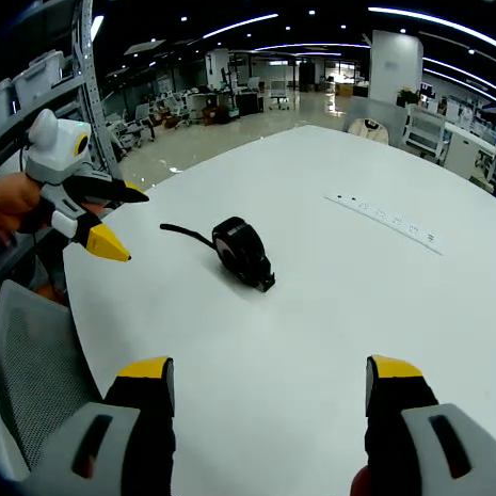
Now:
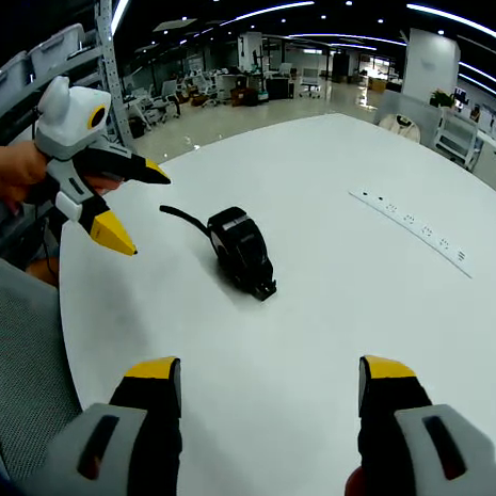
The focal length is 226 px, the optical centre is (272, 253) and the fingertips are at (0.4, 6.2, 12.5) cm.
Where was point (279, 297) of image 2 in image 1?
[278, 290]
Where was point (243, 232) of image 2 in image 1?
[245, 235]
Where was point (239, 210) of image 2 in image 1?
[238, 219]
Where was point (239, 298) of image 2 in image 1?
[244, 293]
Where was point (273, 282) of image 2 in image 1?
[272, 274]
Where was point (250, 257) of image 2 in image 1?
[252, 255]
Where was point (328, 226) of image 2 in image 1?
[311, 227]
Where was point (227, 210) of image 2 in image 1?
[229, 220]
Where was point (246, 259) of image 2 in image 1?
[249, 257]
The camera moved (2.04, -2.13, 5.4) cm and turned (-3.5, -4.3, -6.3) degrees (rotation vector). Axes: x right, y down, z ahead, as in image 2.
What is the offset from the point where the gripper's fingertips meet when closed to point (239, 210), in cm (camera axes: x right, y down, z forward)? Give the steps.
In image 1: (238, 219)
Lens distortion: small
With the camera's turn undone = (238, 219) rotated by (3.5, 4.3, 6.3) degrees = (260, 202)
Parallax in x = 260 - 239 = 21 px
Pixels from centre = 260 - 272 = -12 px
Depth = (focal length * move right - pixels from centre * move ahead) / parallax = (226 * 2.04 - (-12) * 5.4) / 21 = (461.04 - (-64.8)) / 21 = 525.84 / 21 = 25.0 cm
Right of the camera ≈ -3.8 cm
Down from the camera ≈ -4.9 cm
From the fingertips = (right, down, depth) - fingertips = (-3.8, -4.9, 25.0) - (0.4, 6.2, 12.5) = (-4.2, -11.1, 12.5) cm
Between the fingers? no
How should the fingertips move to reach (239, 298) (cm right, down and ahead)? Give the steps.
In image 1: (244, 293)
Lens distortion: small
With the camera's turn undone = (244, 293) rotated by (3.5, 4.3, 6.3) degrees = (258, 276)
Parallax in y = 276 - 298 = -22 px
Pixels from centre = 276 - 253 = 23 px
Depth = (focal length * move down - pixels from centre * move ahead) / parallax = (226 * (-2.13) - 23 * 5.4) / (-22) = (-481.38 - 124.2) / (-22) = -605.58 / (-22) = 27.5 cm
Right of the camera = (x - centre x) * depth / focal length = (239 - 272) * 27.5 / 226 = -4.0 cm
Down from the camera = (y - centre y) * depth / focal length = (298 - 253) * 27.5 / 226 = 5.5 cm
From the fingertips = (right, down, depth) - fingertips = (-4.0, 5.5, 27.5) - (0.4, 6.2, 12.5) = (-4.4, -0.7, 15.0) cm
Between the fingers? no
